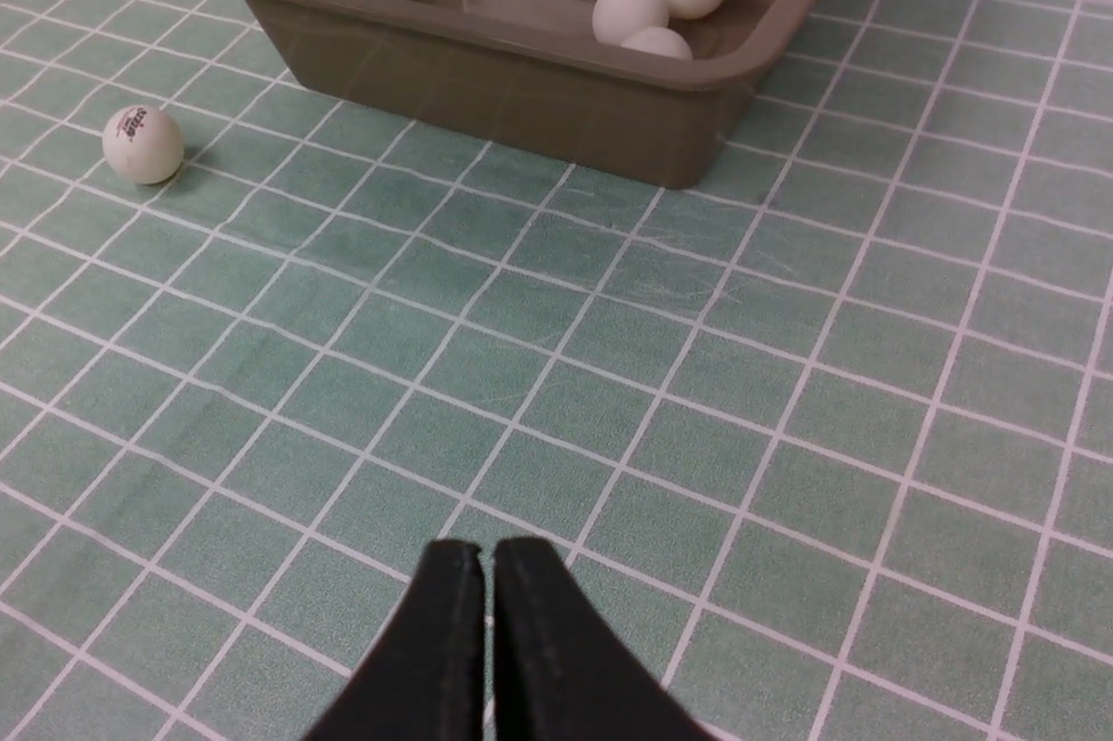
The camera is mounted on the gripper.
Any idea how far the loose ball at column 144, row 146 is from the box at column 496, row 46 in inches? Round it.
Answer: 8 inches
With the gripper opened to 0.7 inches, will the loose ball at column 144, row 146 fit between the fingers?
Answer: Nope
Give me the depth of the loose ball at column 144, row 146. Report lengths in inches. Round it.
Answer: 22 inches
